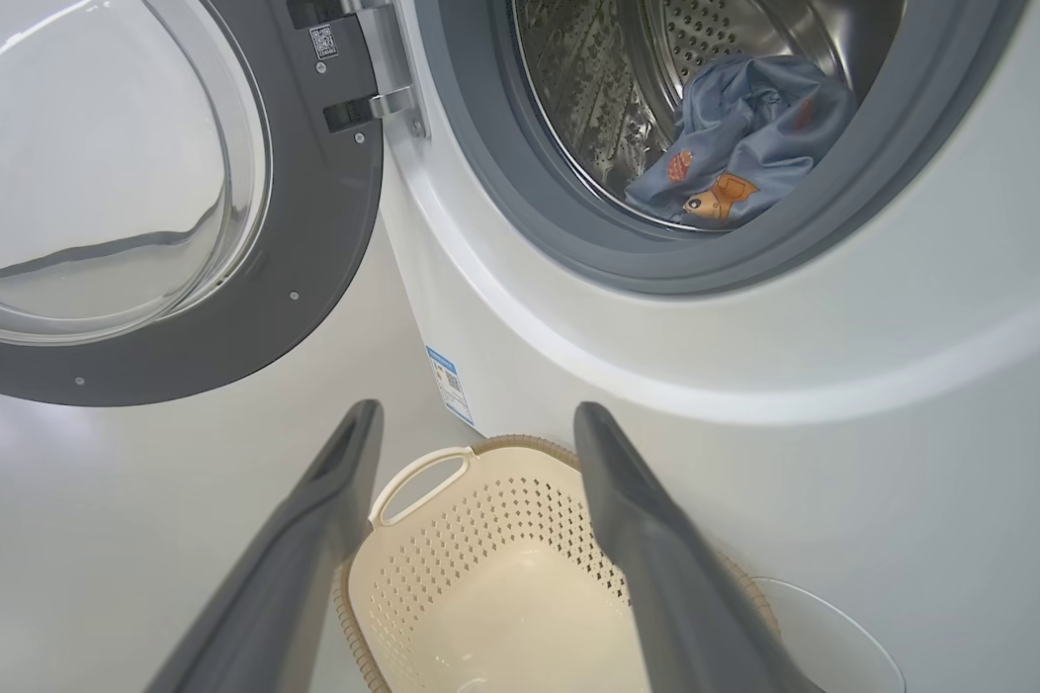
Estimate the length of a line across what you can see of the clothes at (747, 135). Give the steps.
True span ≈ 13.3 cm
Endpoints: (694, 226), (796, 55)
Span in pixels = sqrt((796 - 694)^2 + (226 - 55)^2) = 199 px
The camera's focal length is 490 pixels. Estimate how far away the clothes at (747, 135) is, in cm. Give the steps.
Distance = focal length * true span / span in pixels = 490 * 13.3 / 199 = 32.7 cm
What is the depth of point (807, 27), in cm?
47.8
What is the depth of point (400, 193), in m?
0.499
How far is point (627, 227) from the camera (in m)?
0.386
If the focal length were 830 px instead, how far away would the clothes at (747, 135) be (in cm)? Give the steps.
Distance = focal length * true span / span in pixels = 830 * 13.3 / 199 = 55.5 cm
